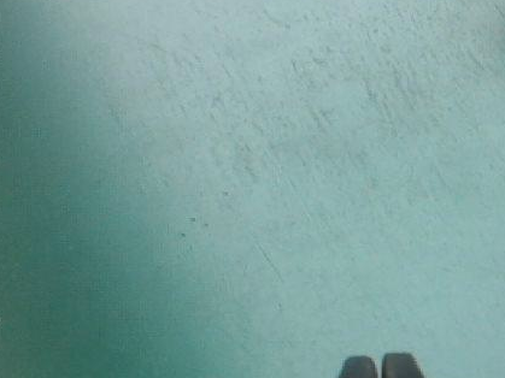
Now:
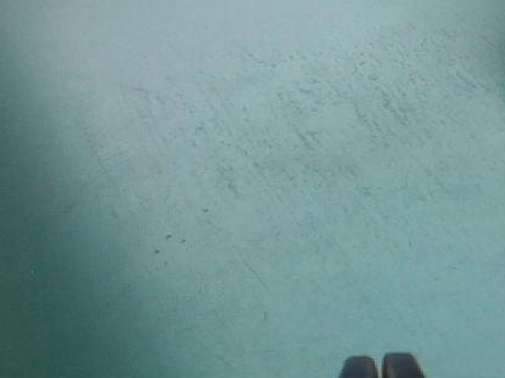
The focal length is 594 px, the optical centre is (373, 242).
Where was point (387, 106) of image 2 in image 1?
[398, 86]
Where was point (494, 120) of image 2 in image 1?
[499, 111]
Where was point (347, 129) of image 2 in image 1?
[358, 110]
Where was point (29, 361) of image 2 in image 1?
[77, 338]
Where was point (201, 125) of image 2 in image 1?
[218, 96]
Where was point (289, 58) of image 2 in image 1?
[303, 18]
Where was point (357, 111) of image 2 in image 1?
[368, 89]
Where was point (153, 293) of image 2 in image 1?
[181, 278]
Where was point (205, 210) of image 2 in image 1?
[224, 193]
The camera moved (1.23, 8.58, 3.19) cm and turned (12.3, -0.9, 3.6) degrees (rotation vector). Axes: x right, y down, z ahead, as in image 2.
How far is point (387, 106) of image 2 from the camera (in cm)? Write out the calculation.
In image 1: (398, 86)
Lens distortion: small
Corrected for the turn = (398, 86) rotated by (-12.3, 0.9, -3.6) degrees = (401, 215)
Disparity in y = 215 - 106 = 109 px
Pixels from centre = 215 - 242 = -27 px
Depth = (focal length · move down - pixels from centre · move ahead) / disparity = (594 · 8.58 - (-27) · 3.19) / 109 = (5096.52 - (-86.13)) / 109 = 5182.65 / 109 = 47.5 cm
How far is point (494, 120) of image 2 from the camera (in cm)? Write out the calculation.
In image 1: (499, 111)
Lens distortion: small
Corrected for the turn = (499, 111) rotated by (-12.3, 0.9, -3.6) degrees = (501, 233)
Disparity in y = 233 - 120 = 113 px
Pixels from centre = 233 - 242 = -9 px
Depth = (focal length · move down - pixels from centre · move ahead) / disparity = (594 · 8.58 - (-9) · 3.19) / 113 = (5096.52 - (-28.71)) / 113 = 5125.23 / 113 = 45.4 cm
